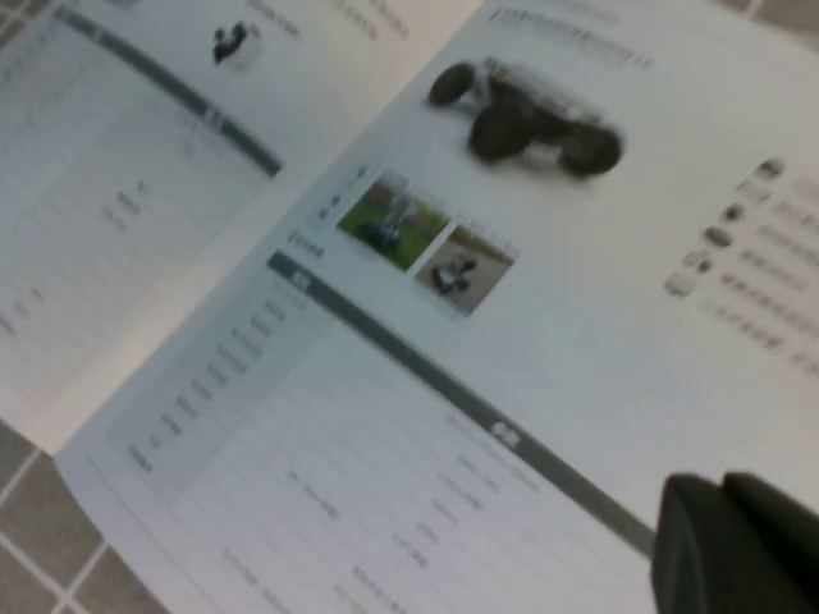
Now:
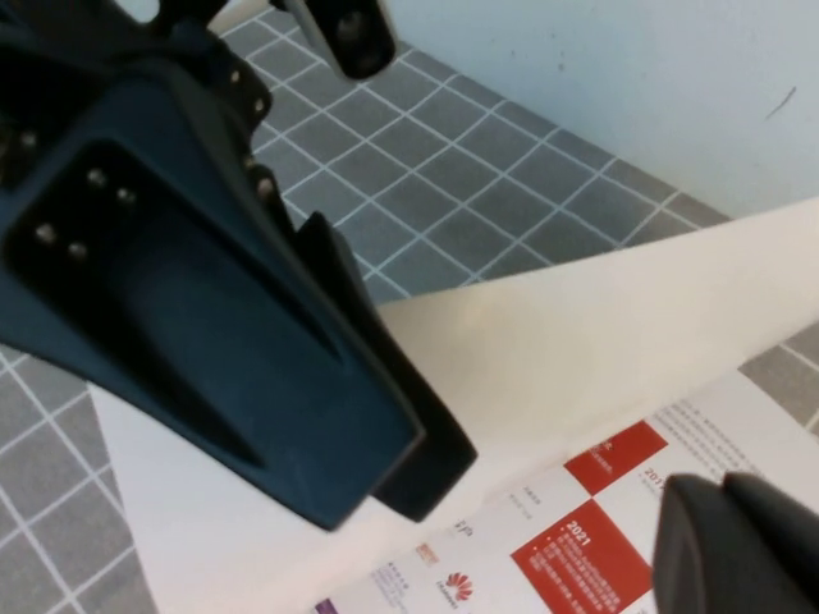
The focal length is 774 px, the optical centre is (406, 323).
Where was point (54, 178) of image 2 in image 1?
moved
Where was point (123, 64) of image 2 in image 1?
moved
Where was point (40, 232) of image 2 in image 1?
moved
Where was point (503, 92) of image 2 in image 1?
out of view
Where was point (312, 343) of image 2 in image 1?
moved
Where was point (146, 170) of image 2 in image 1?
moved
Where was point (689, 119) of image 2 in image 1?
out of view
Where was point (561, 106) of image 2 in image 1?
out of view
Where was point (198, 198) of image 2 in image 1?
moved
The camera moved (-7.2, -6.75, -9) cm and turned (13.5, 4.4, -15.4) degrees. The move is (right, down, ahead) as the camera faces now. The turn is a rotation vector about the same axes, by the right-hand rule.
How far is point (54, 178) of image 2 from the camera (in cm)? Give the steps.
Match in image 1: it moved, so can't triangulate
Depth ~ 10.5 cm
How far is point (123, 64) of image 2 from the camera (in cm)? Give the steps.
Match in image 1: it moved, so can't triangulate
Depth ~ 11.4 cm
